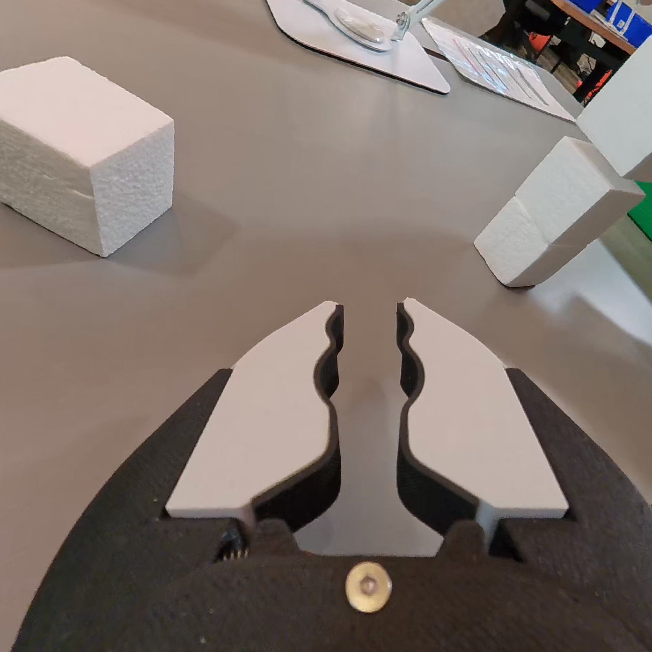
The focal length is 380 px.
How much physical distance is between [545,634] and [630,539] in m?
0.024

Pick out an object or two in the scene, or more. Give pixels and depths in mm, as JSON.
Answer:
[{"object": "loose foam block", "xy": [66, 153], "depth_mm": 147}, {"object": "grey table", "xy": [314, 197], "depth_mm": 260}, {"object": "flat sheet", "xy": [494, 76], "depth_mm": 592}]

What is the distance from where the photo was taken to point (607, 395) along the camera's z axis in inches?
9.78

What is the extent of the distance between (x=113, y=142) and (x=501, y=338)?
0.232 meters

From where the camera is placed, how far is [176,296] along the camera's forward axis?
18.6cm

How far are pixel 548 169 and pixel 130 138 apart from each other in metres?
0.236

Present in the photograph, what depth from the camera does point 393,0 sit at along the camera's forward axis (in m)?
0.606

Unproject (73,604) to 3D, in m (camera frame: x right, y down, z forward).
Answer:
(-0.034, 0.038, 0.056)

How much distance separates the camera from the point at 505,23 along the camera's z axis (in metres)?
2.078

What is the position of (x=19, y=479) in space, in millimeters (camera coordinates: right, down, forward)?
(-93, 49, 132)

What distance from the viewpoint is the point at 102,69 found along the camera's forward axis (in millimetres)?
258

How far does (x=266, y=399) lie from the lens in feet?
0.285

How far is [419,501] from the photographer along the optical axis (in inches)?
2.80

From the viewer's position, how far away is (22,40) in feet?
0.811

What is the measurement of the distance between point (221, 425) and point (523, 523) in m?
0.060
